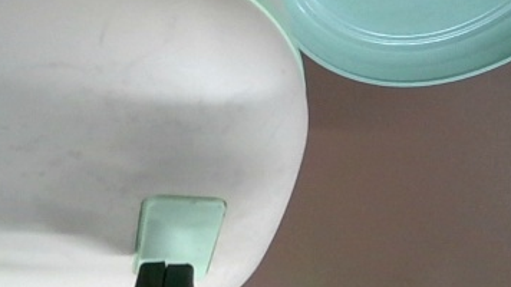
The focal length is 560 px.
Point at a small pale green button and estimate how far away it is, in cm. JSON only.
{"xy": [178, 224], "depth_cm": 17.1}
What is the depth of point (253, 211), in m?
0.173
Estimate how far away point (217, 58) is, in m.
0.143
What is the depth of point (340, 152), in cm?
41.7
